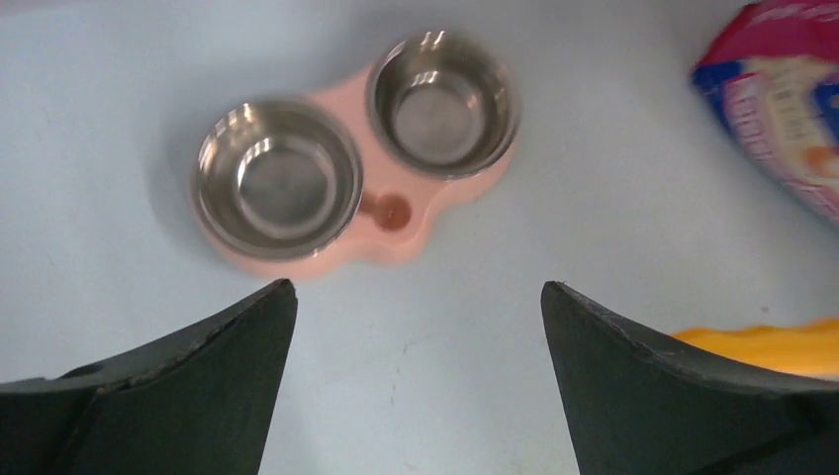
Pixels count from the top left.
the yellow scoop at (x=788, y=350) left/right of gripper	right
the yellow scoop at (x=788, y=350) range from camera	200 millimeters
